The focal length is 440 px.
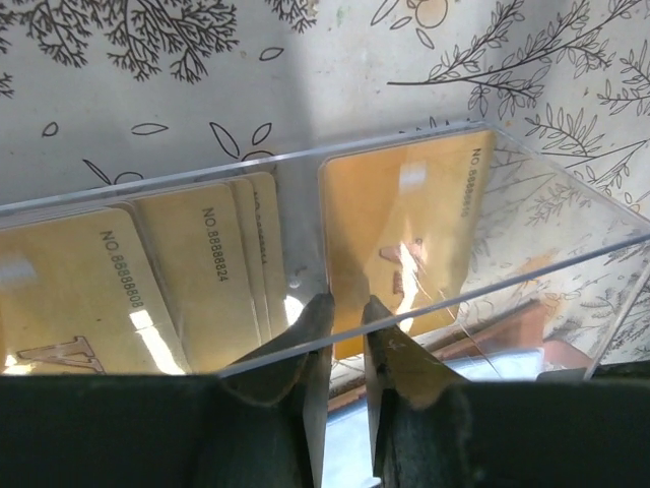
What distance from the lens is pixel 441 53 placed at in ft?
0.371

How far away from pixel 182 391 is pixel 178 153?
3.33 inches

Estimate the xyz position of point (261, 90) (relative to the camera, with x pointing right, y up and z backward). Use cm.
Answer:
(-1.5, 3.6, -10.5)

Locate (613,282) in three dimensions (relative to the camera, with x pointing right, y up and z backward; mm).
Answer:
(154, -20, -221)

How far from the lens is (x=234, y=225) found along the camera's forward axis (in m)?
0.125

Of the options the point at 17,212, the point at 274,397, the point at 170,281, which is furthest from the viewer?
the point at 170,281

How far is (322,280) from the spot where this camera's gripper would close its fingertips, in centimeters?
1.2

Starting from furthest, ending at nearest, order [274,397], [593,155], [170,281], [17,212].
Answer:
[593,155] > [170,281] > [17,212] > [274,397]

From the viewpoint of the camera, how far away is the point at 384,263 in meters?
0.150

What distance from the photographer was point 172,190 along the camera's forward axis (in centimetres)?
11.3

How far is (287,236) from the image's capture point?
0.133 m

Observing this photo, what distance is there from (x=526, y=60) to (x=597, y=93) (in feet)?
0.117

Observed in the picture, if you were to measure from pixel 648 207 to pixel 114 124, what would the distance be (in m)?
0.213

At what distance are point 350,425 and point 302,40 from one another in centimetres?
16.2

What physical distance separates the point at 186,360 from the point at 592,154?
16.1cm

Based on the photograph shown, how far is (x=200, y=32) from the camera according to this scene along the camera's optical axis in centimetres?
9.4

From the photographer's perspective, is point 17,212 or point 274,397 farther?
point 17,212

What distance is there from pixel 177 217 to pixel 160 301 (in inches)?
1.13

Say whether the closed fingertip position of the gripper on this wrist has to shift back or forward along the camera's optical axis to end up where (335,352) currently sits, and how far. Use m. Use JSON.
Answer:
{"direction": "forward", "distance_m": 0.027}

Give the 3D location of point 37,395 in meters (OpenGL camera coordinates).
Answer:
(-0.022, -0.012, -0.034)

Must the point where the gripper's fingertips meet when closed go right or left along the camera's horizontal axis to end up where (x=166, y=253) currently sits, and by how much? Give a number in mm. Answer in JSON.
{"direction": "left", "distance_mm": 51}

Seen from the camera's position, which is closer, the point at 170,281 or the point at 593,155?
the point at 170,281

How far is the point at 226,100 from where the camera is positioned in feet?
0.340

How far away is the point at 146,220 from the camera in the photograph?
11.5 centimetres

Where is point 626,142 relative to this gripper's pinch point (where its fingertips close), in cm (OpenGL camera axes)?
(10.6, 5.9, -0.8)

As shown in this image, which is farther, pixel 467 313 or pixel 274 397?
pixel 467 313

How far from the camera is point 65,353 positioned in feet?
0.422
